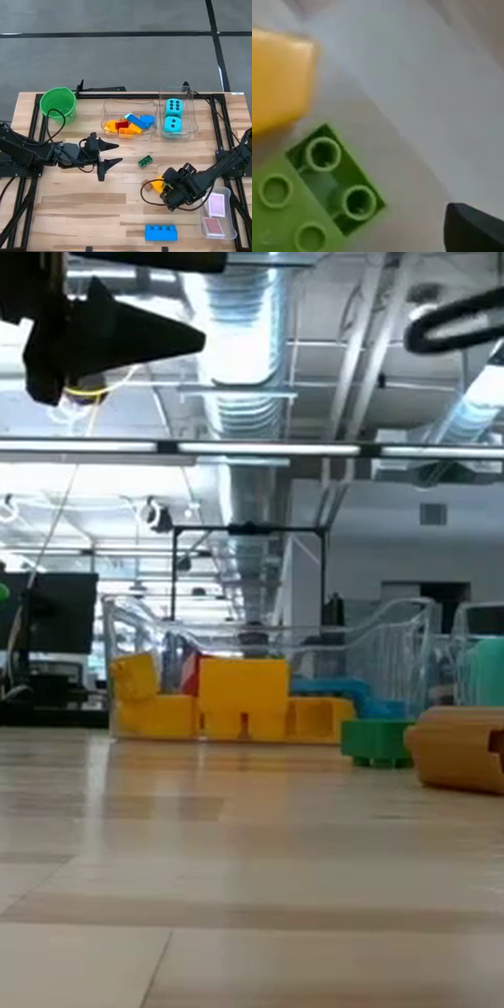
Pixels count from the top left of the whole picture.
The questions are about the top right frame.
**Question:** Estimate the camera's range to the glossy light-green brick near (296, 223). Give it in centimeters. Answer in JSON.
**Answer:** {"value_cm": 11.0}

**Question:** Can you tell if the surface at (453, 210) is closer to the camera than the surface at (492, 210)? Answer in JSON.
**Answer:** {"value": true}

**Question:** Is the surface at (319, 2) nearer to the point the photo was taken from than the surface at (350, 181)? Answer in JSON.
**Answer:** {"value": false}

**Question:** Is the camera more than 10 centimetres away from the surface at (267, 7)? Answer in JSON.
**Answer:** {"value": true}

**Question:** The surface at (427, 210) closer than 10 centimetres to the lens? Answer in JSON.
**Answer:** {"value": false}

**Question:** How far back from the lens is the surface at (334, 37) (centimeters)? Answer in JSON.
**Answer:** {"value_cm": 14.3}

